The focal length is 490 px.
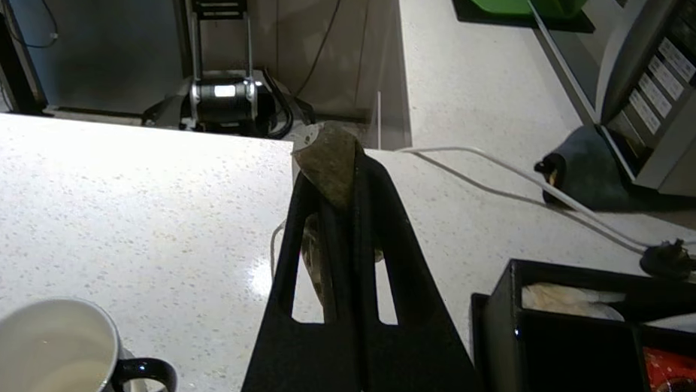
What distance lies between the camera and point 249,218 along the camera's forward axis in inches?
18.89

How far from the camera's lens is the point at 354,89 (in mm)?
1849

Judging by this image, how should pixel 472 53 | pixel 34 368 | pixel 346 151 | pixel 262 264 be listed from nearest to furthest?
pixel 346 151 < pixel 34 368 < pixel 262 264 < pixel 472 53

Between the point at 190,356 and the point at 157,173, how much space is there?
0.22 metres

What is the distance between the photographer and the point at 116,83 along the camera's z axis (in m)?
1.76

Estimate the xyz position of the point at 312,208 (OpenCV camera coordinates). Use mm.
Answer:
(-9, 3, 118)

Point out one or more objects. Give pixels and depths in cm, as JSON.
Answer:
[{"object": "brown tea bag", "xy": [331, 167], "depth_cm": 12.2}]

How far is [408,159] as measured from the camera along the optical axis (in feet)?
1.86

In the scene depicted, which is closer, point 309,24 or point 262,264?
point 262,264

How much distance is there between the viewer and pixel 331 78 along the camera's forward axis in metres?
1.83

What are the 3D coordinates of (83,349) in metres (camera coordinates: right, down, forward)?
(-0.169, 0.098, 0.296)

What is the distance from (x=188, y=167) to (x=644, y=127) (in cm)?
46.9

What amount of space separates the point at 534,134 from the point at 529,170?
0.247ft

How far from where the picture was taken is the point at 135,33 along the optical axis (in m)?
1.62

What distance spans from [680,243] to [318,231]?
0.48 meters

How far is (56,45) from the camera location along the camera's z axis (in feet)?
5.28

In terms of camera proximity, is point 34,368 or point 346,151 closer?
point 346,151

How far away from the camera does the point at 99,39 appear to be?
1.62 metres
